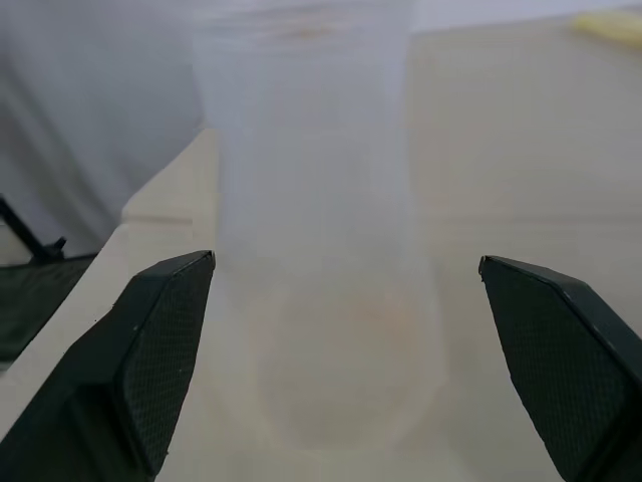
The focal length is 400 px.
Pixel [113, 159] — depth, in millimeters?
868 millimeters

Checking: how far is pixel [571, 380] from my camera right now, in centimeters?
6.6 centimeters

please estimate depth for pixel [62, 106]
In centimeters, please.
82.1 centimeters

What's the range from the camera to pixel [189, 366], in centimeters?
8.2 centimeters

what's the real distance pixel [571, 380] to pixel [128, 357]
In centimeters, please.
7.1 centimeters

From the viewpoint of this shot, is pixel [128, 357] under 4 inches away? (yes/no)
yes

